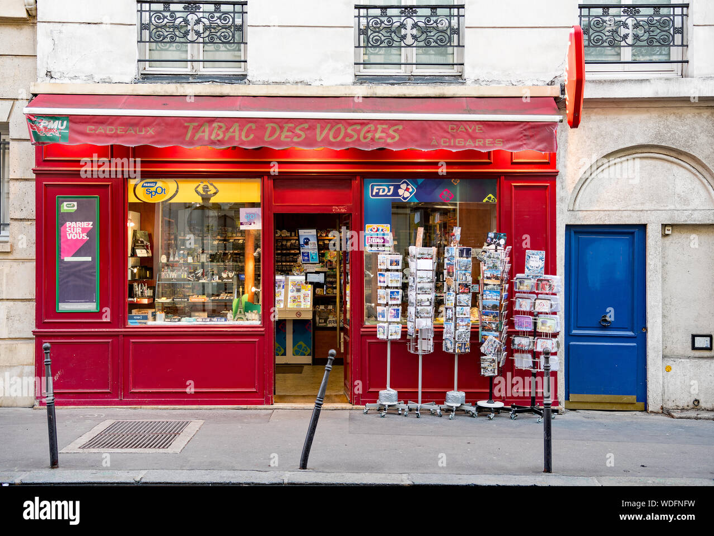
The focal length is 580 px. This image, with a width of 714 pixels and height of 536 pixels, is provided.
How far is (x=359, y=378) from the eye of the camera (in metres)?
8.19

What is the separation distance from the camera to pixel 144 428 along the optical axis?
7.07m

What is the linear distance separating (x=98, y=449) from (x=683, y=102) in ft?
28.5

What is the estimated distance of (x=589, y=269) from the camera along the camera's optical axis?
831 centimetres

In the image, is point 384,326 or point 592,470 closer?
point 592,470

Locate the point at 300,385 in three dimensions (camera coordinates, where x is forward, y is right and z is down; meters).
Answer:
(9.42, -0.92, 1.91)

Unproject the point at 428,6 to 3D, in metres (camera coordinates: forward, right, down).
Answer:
(8.24, 1.01, -3.72)

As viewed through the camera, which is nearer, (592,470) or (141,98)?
(592,470)

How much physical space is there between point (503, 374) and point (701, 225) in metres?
3.56

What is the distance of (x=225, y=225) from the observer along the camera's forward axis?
8.41 m

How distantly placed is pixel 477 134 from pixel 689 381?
15.2 feet

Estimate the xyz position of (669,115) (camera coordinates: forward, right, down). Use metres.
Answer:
(8.18, 4.42, -2.16)

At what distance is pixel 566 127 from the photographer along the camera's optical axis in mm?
8224

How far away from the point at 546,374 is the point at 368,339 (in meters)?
2.88

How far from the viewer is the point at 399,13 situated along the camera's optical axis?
8.37 meters

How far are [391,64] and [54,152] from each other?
4858mm

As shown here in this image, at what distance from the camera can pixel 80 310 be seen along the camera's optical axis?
797 centimetres

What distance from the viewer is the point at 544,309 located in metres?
7.51

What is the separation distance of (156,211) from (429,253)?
3.94 meters

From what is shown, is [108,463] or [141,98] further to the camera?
[141,98]

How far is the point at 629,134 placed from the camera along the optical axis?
8.19 m
